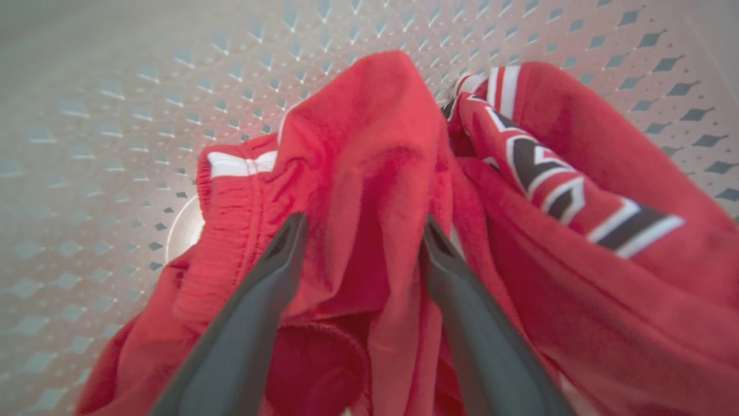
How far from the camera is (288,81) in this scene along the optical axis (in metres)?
0.13

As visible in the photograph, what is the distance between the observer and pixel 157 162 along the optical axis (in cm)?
12.7

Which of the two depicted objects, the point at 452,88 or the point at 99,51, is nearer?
the point at 99,51

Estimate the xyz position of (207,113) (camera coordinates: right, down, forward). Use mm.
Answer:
(-71, -38, 121)

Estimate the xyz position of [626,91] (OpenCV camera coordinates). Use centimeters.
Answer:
(12.3, -5.2, 12.9)

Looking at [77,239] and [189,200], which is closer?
[77,239]

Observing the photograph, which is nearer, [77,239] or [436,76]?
[77,239]

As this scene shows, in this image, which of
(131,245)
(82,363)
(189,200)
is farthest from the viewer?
(189,200)

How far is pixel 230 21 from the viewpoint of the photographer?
0.09 meters

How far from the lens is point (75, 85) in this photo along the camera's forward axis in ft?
0.26

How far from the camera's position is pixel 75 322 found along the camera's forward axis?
108 mm

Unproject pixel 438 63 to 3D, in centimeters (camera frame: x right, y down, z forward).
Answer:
(3.8, -7.5, 15.5)

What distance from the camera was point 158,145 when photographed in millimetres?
120

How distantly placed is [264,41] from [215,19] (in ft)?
0.06

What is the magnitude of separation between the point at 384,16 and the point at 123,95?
10.3 centimetres

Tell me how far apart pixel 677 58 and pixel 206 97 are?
195 mm

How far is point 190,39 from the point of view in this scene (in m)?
0.09

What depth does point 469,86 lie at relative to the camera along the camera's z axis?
0.521 feet

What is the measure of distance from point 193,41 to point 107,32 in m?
0.02

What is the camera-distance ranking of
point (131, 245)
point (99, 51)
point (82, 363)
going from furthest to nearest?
point (131, 245) → point (82, 363) → point (99, 51)

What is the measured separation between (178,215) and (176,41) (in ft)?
0.37

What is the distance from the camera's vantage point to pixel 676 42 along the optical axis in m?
0.10

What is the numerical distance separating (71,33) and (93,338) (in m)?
0.12
